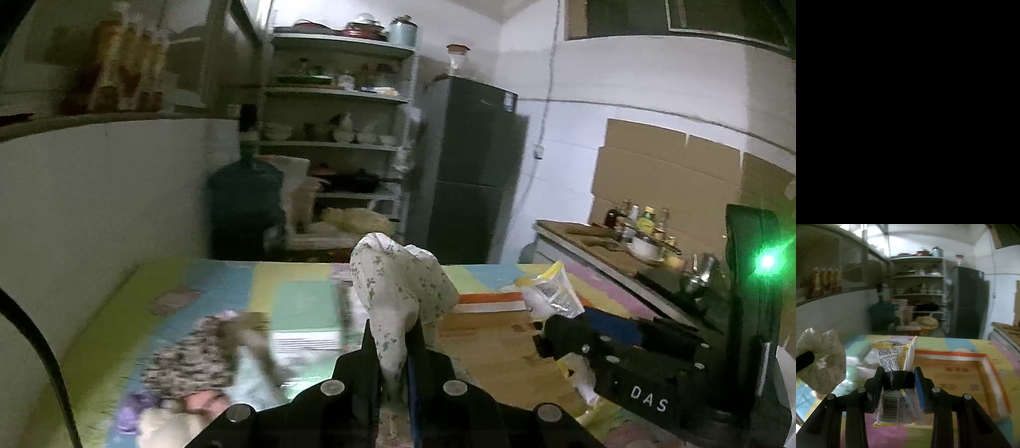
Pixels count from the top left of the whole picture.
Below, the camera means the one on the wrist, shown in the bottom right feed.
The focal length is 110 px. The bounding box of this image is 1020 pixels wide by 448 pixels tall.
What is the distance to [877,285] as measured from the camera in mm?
943

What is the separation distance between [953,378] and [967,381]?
4.2 cm

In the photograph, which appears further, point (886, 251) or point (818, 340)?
point (886, 251)

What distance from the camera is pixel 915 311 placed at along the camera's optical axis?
1.928 meters

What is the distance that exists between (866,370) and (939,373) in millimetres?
191

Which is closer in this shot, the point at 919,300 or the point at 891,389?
the point at 891,389

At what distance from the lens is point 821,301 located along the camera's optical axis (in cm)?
42.4

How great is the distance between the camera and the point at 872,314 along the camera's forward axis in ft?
3.410

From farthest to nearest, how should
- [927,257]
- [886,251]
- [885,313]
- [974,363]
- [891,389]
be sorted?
[886,251], [927,257], [885,313], [974,363], [891,389]

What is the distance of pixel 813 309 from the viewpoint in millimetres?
370

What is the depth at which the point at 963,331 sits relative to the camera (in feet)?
6.067

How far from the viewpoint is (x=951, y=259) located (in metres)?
1.715

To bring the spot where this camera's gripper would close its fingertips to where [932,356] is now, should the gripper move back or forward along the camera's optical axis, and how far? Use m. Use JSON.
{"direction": "forward", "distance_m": 0.197}

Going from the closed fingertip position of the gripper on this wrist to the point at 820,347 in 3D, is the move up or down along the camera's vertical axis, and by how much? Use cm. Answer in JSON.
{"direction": "up", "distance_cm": 2.9}

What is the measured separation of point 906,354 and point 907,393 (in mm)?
44

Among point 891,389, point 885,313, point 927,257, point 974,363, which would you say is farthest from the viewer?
point 927,257

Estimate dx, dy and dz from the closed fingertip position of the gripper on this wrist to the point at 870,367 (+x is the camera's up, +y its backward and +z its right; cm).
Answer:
(-3.0, -9.7, -7.6)

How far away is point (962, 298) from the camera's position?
5.201 ft

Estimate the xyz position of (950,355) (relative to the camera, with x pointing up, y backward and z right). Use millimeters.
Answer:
(-60, -311, 133)

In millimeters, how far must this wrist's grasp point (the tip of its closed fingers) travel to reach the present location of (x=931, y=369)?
187

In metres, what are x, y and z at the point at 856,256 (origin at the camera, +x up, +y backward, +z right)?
(0.890, -0.820, -0.533)

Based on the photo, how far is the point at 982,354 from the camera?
284 millimetres

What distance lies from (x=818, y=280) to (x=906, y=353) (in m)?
0.622

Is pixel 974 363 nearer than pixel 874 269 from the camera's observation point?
Yes

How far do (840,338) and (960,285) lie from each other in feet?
5.988

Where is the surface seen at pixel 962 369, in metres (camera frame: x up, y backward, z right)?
(-0.097, -0.275, 0.164)

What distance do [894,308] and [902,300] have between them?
32.4cm
